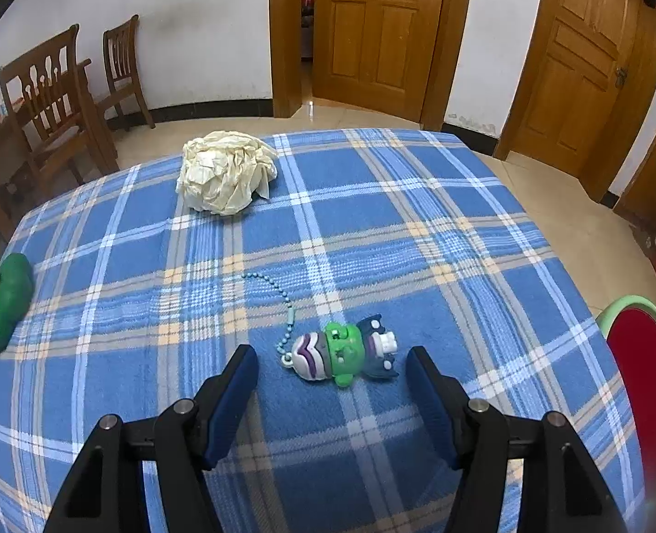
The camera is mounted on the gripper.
* **depth reading for pixel (534, 316) (cm):** 14
* **the table at (384, 194) or the toy keychain at (343, 357) farther away:** table
* **pixel (340, 313) depth value (cm):** 14
* **the crumpled paper ball at (226, 173) observed depth (cm):** 16
* **sensor-to-pixel (195, 134) distance (cm):** 145
